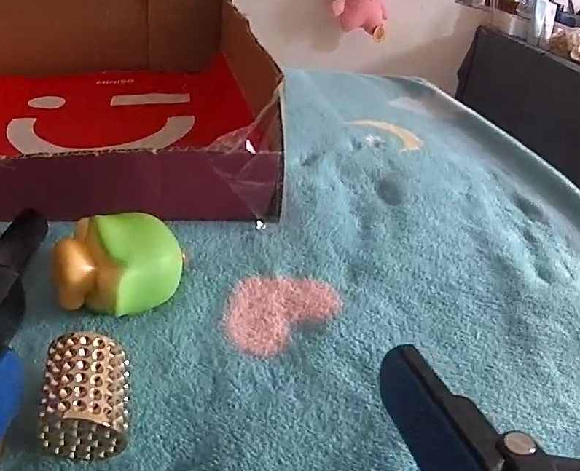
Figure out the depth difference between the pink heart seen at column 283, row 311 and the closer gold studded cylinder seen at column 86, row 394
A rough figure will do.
0.07 m
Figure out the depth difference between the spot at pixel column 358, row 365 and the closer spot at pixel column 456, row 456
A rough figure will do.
0.08 m
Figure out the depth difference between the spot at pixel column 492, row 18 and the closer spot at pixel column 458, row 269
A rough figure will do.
1.01 m
